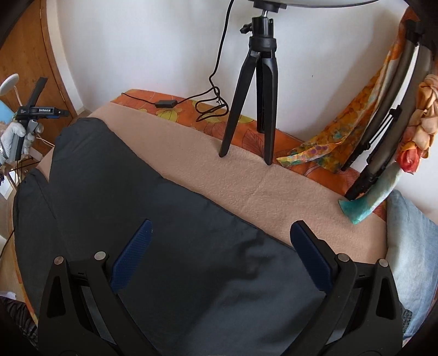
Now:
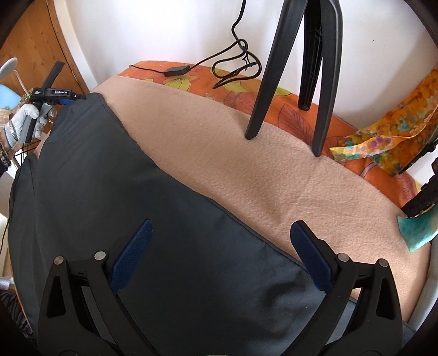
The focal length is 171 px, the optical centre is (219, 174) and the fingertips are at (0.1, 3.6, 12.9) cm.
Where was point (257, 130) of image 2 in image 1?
[227, 150]
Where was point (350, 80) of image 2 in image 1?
[297, 106]
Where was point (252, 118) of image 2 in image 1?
[223, 143]
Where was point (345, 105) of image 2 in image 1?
[295, 125]
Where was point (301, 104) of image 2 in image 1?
[259, 129]
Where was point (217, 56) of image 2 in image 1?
[198, 97]
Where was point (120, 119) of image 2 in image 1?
[124, 142]
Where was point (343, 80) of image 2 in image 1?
[292, 106]
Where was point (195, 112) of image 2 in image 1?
[183, 138]
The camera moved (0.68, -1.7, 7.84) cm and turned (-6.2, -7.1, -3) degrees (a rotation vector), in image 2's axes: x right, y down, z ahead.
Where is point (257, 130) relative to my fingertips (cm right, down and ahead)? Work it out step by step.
Match in image 1: (227, 150)
Lens distortion: small
Corrected for the turn = (227, 150) rotated by (6.2, 7.1, 3) degrees = (251, 131)
Parallax in x = 251 - 257 = -6 px, too small to triangulate
Depth ≈ 15.0 cm
Right of the camera ≈ 3.5 cm
Down from the camera ≈ -4.1 cm
Offset = (right, down, depth) - fingertips = (3.5, -4.1, 15.0) - (0.1, 3.6, 12.9) = (3.4, -7.7, 2.1) cm
Would the fingertips close on that exact spot? no
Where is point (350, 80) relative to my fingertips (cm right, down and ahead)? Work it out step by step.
Match in image 1: (297, 106)
Lens distortion: too large to triangulate
Depth ≈ 13.5 cm
Right of the camera ≈ 15.8 cm
Down from the camera ≈ -11.3 cm
Offset = (right, down, depth) - fingertips = (15.8, -11.3, 13.5) - (0.1, 3.6, 12.9) = (15.7, -14.9, 0.6) cm
Would the fingertips close on that exact spot? no
